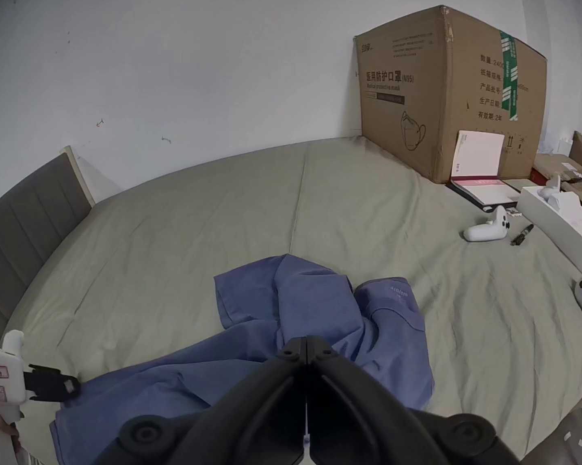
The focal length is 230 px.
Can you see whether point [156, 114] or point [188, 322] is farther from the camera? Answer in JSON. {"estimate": "point [156, 114]"}
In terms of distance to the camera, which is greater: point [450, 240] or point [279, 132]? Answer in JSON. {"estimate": "point [279, 132]"}
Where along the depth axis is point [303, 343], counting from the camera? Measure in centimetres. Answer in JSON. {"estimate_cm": 10}
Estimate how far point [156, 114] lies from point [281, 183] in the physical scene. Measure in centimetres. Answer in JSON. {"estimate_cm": 74}
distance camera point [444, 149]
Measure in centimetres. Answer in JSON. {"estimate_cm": 50}
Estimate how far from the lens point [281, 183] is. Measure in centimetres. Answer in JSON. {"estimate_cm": 64}
